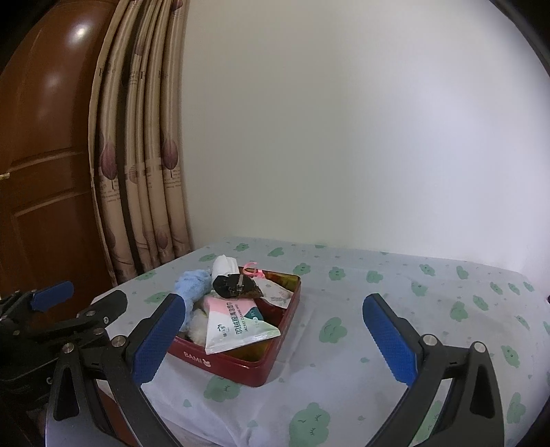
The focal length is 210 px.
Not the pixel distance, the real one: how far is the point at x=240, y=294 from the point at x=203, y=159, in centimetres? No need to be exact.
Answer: ~70 centimetres
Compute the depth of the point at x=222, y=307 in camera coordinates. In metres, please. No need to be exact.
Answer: ~0.26 metres
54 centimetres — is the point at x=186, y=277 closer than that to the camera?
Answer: yes
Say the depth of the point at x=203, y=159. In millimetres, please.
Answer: ~811 millimetres
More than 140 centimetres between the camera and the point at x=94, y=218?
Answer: no
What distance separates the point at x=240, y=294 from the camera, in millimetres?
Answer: ~288 millimetres
